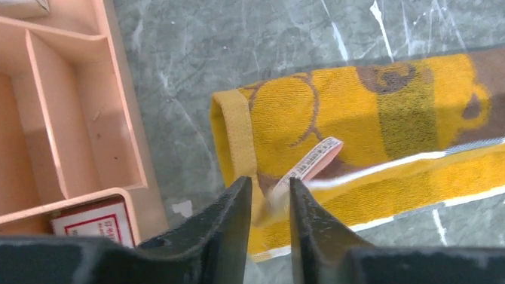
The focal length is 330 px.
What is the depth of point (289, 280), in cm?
22.2
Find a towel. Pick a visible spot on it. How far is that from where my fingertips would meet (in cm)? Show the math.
Where the fingertips would meet: pixel (269, 185), depth ≈ 14.9 cm
Towel: pixel (475, 123), depth ≈ 25.8 cm
Forward = object depth − fingertip depth = 25.8 − 14.9 = 10.9 cm
Right of the fingertips ≈ 16.0 cm
Down from the fingertips ≈ -3.6 cm
Total distance = √(forward² + right² + down²) = √(10.9² + 16.0² + (-3.6)²) = 19.7 cm
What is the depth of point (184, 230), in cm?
8.7
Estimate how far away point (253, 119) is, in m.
0.212
